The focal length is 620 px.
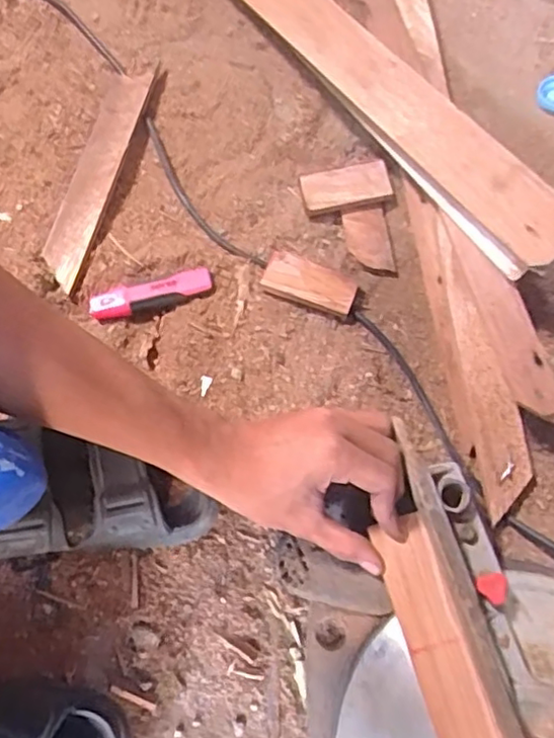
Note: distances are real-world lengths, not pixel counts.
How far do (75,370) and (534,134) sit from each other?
437 mm

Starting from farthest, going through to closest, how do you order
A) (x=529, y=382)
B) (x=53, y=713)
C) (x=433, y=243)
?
(x=433, y=243) → (x=529, y=382) → (x=53, y=713)

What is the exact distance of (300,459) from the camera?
368 mm

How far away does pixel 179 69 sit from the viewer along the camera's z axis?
0.625 meters

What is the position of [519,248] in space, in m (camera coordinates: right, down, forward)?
(0.175, -0.087, 0.445)

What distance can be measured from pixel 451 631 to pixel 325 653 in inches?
3.37

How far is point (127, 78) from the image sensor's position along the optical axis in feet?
2.049

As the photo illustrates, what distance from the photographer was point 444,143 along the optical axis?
484 mm

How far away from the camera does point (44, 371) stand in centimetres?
35.1

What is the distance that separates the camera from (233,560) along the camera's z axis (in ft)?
1.521

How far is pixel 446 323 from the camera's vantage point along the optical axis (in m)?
0.498

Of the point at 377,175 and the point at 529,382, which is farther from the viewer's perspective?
the point at 377,175

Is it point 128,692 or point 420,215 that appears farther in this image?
point 420,215

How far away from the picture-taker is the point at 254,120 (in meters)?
0.598

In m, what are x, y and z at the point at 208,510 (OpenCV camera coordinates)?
(-0.049, 0.101, 0.446)

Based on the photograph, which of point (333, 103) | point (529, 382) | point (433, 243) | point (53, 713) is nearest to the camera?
point (53, 713)

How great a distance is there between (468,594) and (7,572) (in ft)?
1.066

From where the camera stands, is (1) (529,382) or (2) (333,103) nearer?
(1) (529,382)

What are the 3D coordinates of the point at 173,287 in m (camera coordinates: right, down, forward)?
(-0.088, -0.070, 0.531)

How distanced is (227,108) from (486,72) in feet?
0.804

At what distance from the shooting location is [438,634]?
389mm

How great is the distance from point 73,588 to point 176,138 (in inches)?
16.35

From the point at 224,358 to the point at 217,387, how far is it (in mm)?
25
